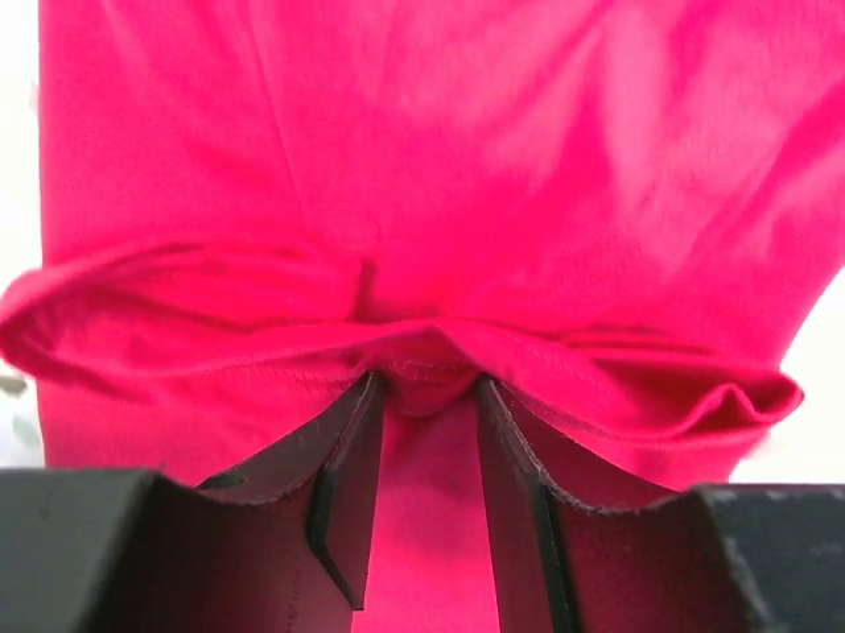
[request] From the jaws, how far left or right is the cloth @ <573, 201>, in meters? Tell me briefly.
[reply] To be in line with the cloth @ <573, 201>, the fingertips should slide 0.04 meters right.
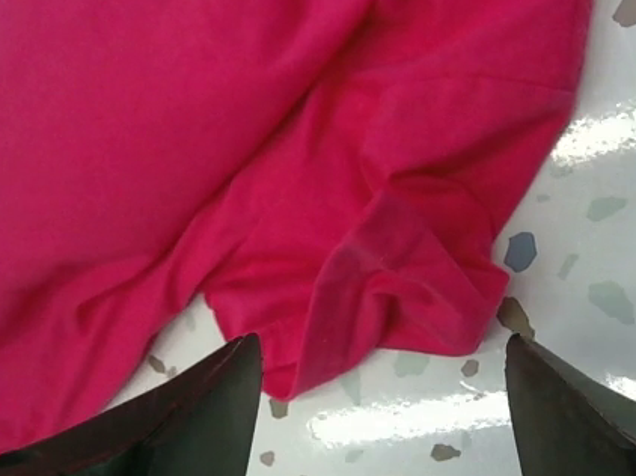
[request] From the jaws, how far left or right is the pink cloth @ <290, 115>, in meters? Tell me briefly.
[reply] To be in line with the pink cloth @ <290, 115>, the fingertips should slide 0.04 meters left.
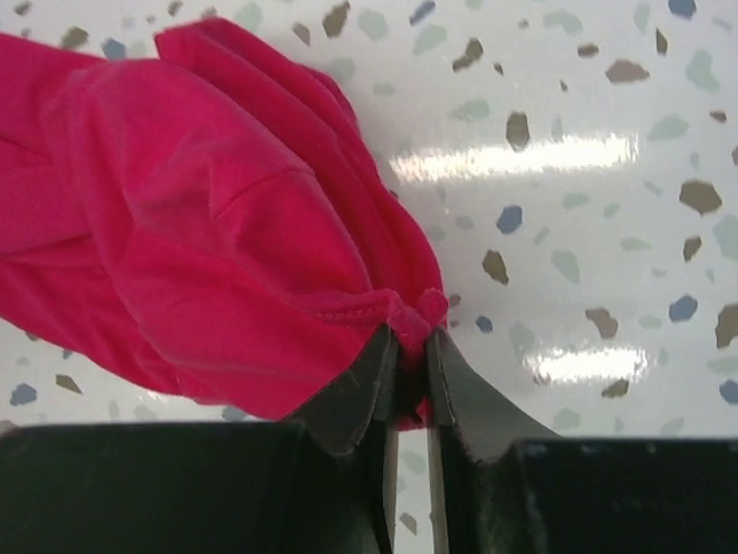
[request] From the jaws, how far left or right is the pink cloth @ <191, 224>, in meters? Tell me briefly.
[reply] To be in line with the pink cloth @ <191, 224>, the fingertips should slide 0.09 meters left.
